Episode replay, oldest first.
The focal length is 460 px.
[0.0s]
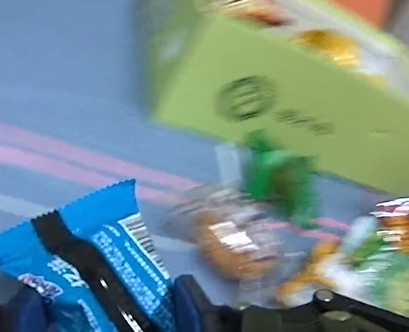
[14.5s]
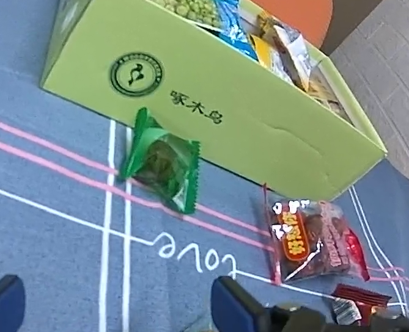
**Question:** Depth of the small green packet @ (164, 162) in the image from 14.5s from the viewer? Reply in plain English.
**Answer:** The camera is separated from the small green packet @ (164, 162) in the image from 14.5s by 278 mm.

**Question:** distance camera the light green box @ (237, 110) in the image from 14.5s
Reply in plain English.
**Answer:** Measured from the camera, the light green box @ (237, 110) in the image from 14.5s is 325 mm away.

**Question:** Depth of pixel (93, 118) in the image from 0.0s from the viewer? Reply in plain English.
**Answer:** The z-distance from the camera to pixel (93, 118) in the image from 0.0s is 275 mm.

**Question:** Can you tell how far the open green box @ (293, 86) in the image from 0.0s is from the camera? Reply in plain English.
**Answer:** The distance from the camera to the open green box @ (293, 86) in the image from 0.0s is 297 mm.

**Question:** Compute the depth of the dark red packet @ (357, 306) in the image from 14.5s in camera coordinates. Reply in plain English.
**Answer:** The camera's distance to the dark red packet @ (357, 306) in the image from 14.5s comes out to 325 mm.

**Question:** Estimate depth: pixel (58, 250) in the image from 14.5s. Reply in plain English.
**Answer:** Pixel (58, 250) in the image from 14.5s appears at a camera distance of 214 mm.

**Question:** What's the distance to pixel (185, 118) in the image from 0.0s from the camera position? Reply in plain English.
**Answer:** The camera is separated from pixel (185, 118) in the image from 0.0s by 304 mm.

